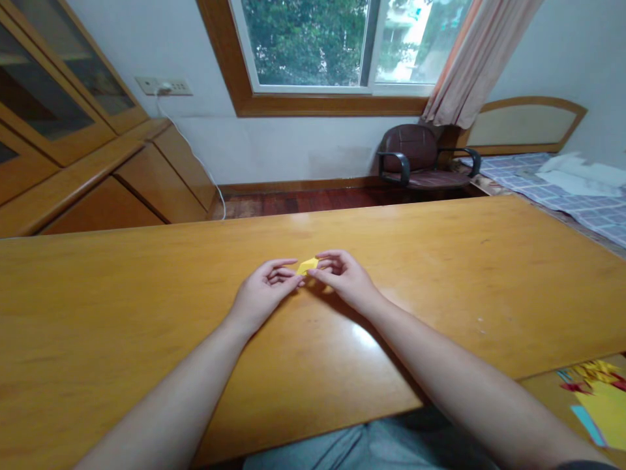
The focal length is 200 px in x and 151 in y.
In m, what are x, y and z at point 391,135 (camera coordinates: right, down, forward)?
(0.575, -0.974, 1.438)

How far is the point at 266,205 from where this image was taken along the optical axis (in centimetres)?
174.6

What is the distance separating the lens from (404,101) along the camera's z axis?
1277 mm

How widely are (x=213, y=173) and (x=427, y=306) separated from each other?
6.050 ft

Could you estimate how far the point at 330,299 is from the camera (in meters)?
0.362

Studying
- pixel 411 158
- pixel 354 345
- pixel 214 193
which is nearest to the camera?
pixel 354 345

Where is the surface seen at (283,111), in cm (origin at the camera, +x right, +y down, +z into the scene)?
(-18.5, -106.7, 134.8)

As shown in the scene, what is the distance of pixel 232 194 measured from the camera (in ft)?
6.106

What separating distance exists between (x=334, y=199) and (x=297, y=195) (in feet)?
1.041

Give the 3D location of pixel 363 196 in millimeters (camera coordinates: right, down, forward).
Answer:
(484, -486, 1903)

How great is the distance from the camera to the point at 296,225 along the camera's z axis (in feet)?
1.666

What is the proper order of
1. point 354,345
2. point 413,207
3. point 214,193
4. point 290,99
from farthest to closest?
1. point 214,193
2. point 290,99
3. point 413,207
4. point 354,345

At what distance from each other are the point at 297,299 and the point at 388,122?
1.730 m

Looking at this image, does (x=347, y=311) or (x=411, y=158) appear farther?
(x=411, y=158)

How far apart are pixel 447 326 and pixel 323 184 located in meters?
1.769

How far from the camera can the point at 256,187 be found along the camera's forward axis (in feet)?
6.040

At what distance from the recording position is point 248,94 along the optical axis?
4.062ft

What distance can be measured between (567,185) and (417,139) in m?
1.033

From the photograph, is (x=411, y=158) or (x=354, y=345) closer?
(x=354, y=345)

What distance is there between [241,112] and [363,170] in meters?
1.010

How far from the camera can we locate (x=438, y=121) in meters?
1.320

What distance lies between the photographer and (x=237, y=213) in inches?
66.71

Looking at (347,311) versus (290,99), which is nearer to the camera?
(347,311)
